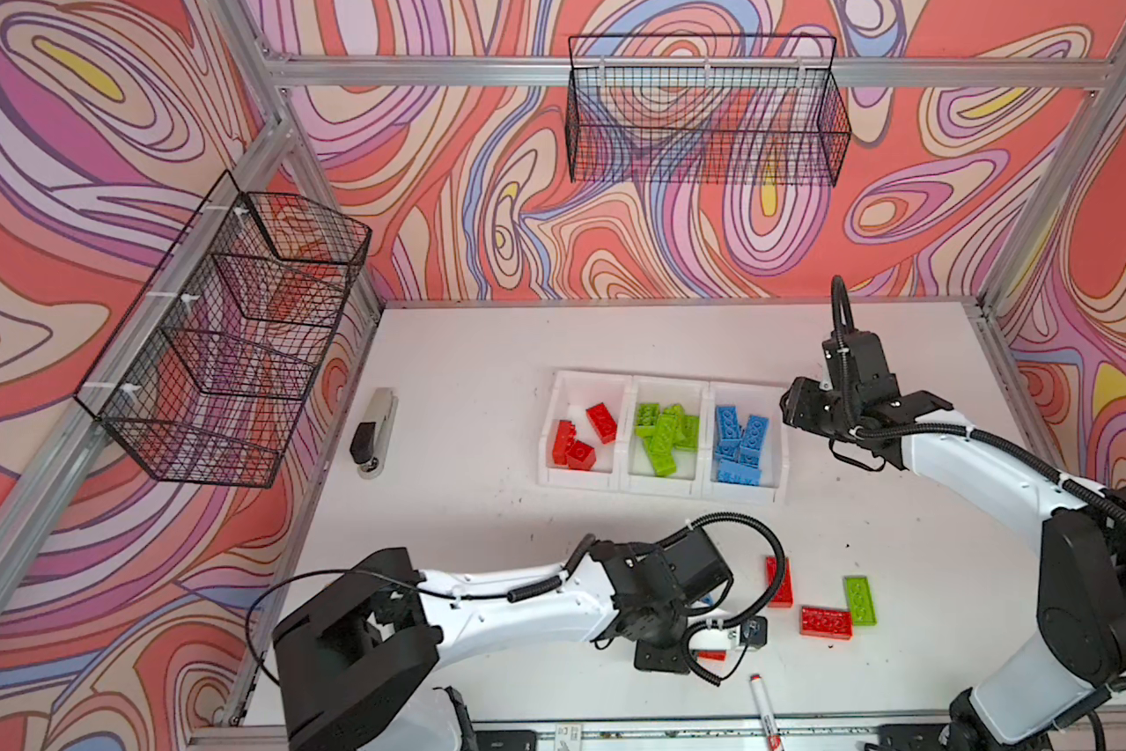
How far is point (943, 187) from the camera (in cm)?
111.1
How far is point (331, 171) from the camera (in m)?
1.050
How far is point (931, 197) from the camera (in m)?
1.119
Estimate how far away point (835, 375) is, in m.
0.743
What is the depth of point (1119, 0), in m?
0.871
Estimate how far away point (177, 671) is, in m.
0.749
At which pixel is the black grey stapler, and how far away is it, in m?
(369, 445), 0.982 m
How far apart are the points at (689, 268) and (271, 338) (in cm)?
70.8
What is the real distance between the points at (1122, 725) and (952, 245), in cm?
78.3
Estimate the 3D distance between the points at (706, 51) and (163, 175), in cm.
71.0
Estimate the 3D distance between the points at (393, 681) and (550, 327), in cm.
85.6
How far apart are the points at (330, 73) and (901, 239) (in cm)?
96.4
